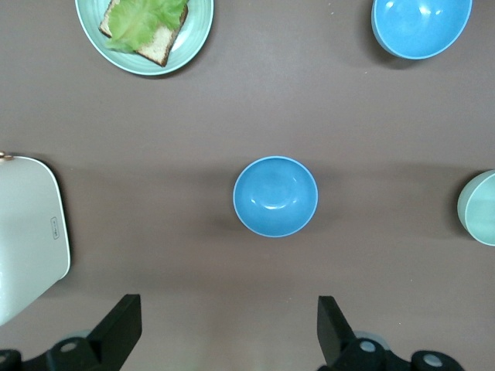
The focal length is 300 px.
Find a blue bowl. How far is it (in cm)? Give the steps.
Location: (275, 196)
Opposite edges: (233, 197), (318, 197)
Apparent size = 318 - 233 = 85 px
True size: about 14.0 cm
Depth = focal length * true size / apparent size = 300 * 14.0 / 85 = 49.4 cm
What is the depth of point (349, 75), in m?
0.480
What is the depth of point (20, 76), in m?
0.481
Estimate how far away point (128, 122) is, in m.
0.499
